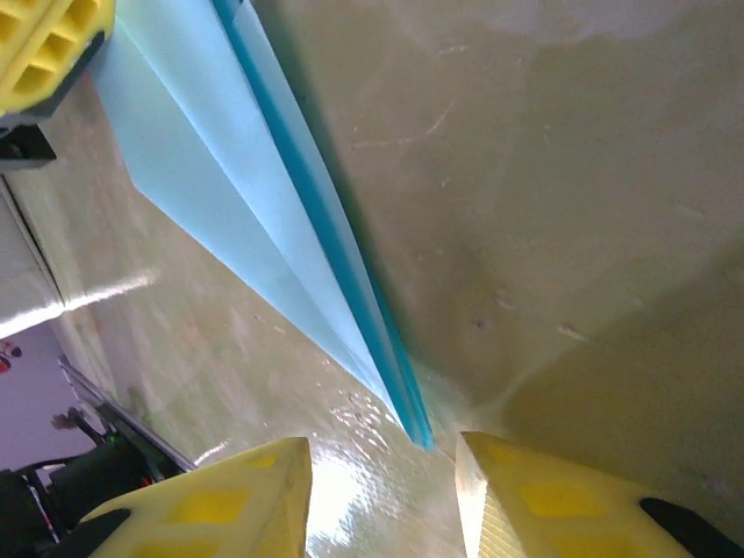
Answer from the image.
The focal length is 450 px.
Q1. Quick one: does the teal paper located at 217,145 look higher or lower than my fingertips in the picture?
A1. The teal paper located at 217,145 is higher in the picture.

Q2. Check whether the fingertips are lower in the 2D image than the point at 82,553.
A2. No.

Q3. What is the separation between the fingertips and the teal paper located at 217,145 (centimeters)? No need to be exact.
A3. The teal paper located at 217,145 is 9 centimeters away.

